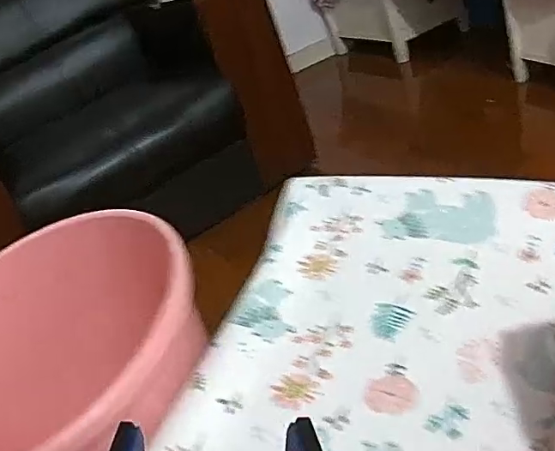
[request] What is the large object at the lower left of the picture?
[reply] It is a pink tub or bin with a rounded rim.
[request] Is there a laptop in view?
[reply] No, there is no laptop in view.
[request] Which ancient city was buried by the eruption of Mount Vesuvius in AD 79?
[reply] Pompeii
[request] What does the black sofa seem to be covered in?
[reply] It seems to be covered in leather or something that looks like leather.
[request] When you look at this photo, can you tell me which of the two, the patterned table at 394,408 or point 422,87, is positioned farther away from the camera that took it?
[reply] point 422,87
